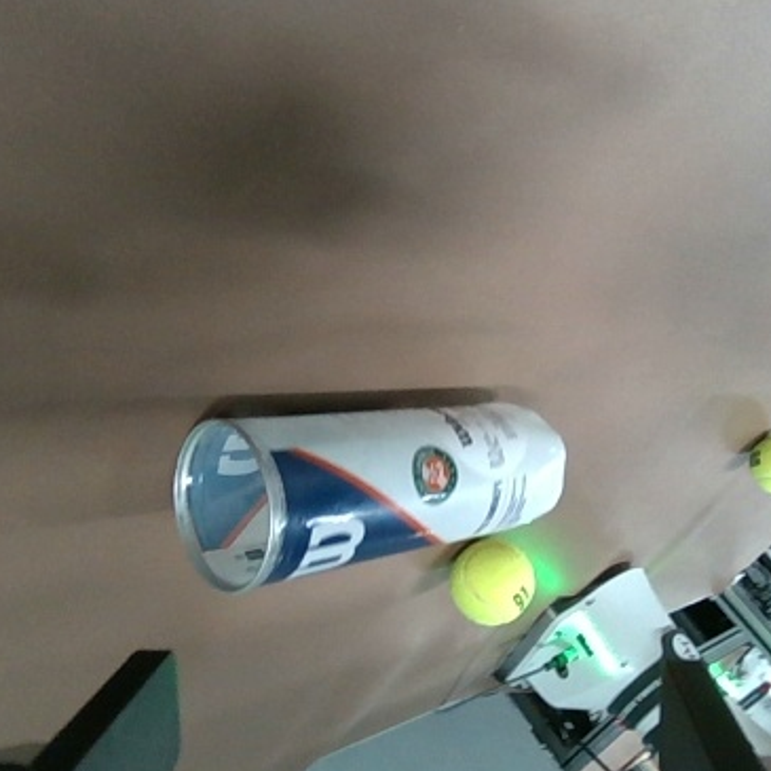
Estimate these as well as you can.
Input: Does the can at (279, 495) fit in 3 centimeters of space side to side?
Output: nope
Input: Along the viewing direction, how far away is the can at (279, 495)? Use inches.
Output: 13
